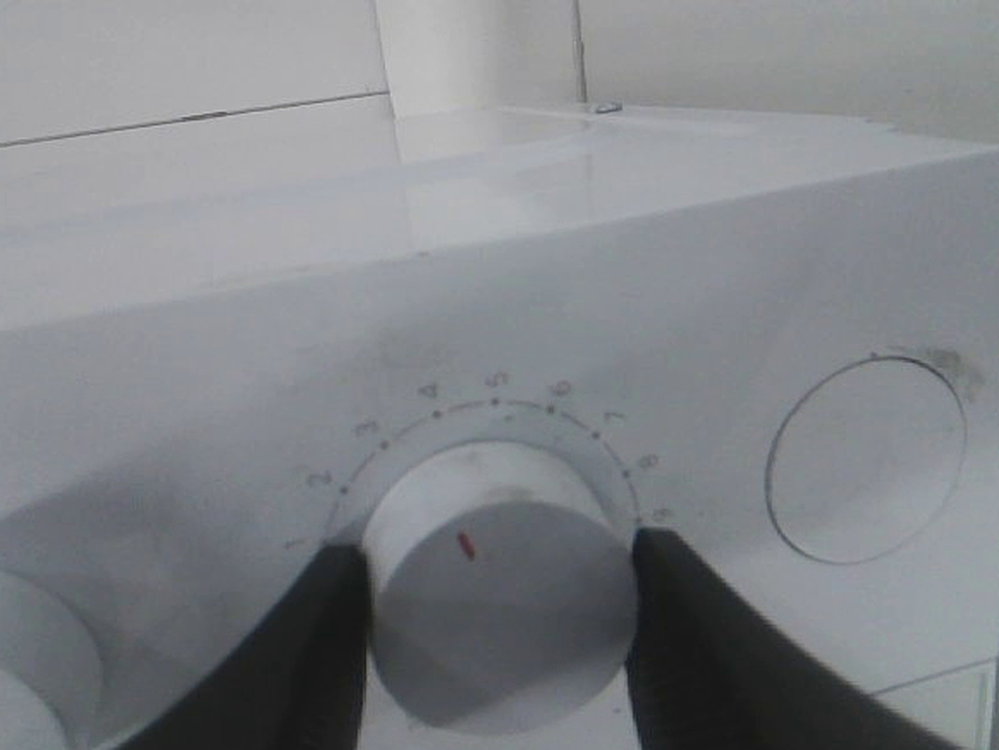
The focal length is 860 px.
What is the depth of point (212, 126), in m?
0.711
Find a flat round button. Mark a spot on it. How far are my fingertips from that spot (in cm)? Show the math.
Where the fingertips would meet: pixel (511, 669), depth ~ 11.6 cm
Flat round button: pixel (869, 454), depth ~ 13.7 cm
Forward = object depth - fingertip depth = 13.7 - 11.6 = 2.1 cm
Right of the fingertips ~ 5.8 cm
Down from the fingertips ~ -2.7 cm
Distance = sqrt(forward**2 + right**2 + down**2) = sqrt(2.1**2 + 5.8**2 + (-2.7)**2) = 6.7 cm
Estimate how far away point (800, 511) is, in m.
0.138
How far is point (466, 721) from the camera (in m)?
0.116
